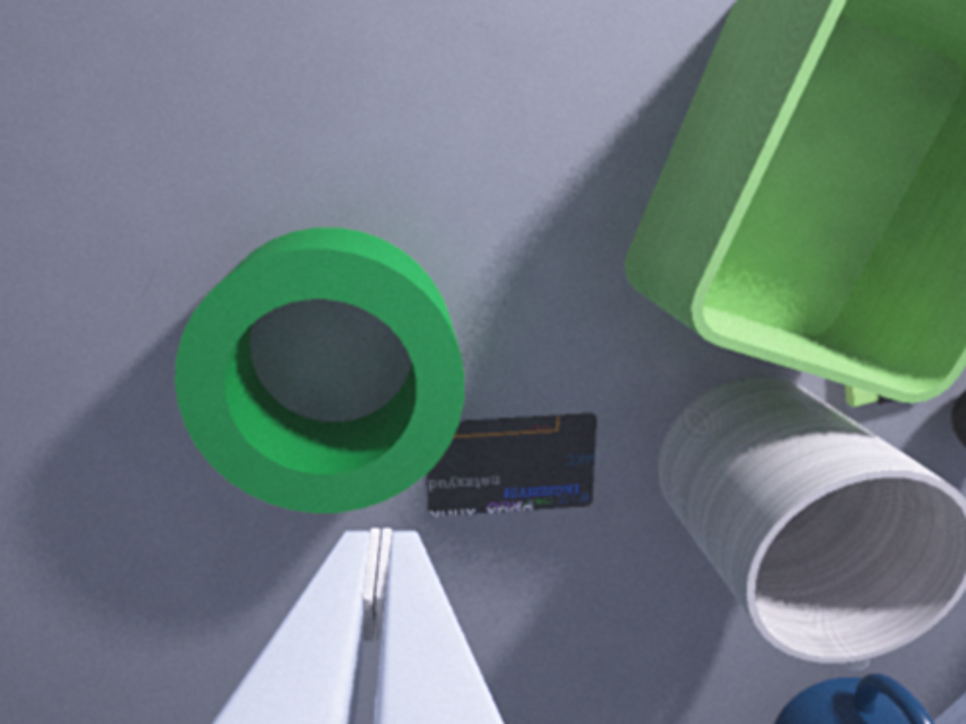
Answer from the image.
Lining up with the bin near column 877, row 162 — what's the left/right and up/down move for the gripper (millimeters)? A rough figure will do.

208 right / 75 up

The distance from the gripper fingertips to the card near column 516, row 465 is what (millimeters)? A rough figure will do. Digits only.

185

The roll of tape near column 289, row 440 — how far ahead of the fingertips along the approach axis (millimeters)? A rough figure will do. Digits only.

130

